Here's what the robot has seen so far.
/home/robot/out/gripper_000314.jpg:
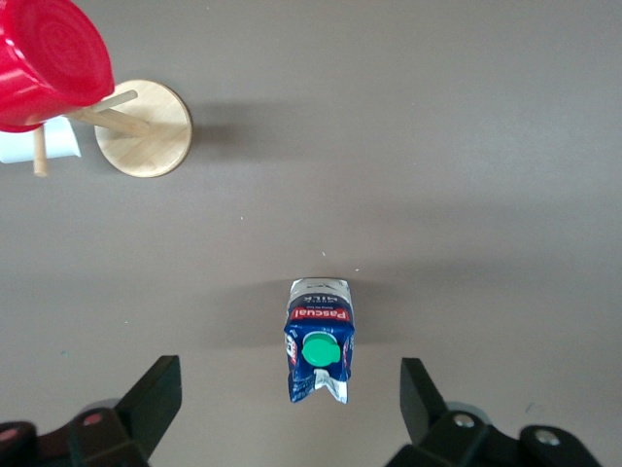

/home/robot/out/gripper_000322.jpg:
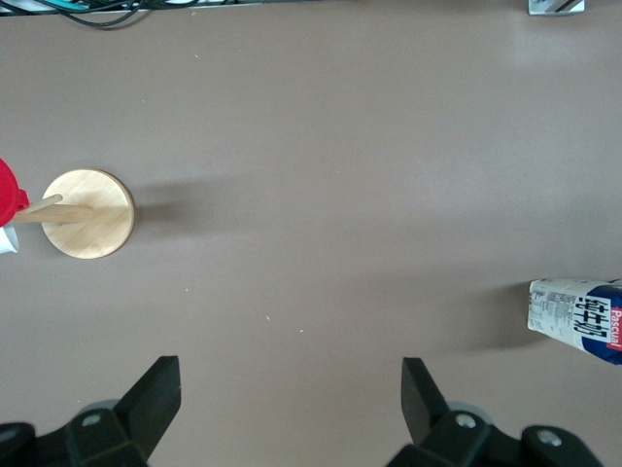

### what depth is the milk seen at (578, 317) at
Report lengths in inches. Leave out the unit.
18.1

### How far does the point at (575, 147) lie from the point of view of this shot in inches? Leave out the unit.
21.8

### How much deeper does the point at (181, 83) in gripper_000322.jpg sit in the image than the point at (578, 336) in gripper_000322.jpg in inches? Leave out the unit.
2.7

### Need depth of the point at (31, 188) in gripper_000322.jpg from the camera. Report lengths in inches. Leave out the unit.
20.8

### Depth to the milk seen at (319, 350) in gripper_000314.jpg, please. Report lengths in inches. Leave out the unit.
13.8

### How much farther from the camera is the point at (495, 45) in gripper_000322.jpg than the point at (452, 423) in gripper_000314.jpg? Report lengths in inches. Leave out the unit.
17.2

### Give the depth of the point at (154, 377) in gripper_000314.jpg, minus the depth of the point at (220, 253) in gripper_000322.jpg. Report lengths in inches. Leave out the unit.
-16.3

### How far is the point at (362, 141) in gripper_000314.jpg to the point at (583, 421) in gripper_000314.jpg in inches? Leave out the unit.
21.4

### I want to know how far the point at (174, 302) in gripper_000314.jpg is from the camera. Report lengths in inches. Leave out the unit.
21.4

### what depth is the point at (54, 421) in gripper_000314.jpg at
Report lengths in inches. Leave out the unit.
22.5

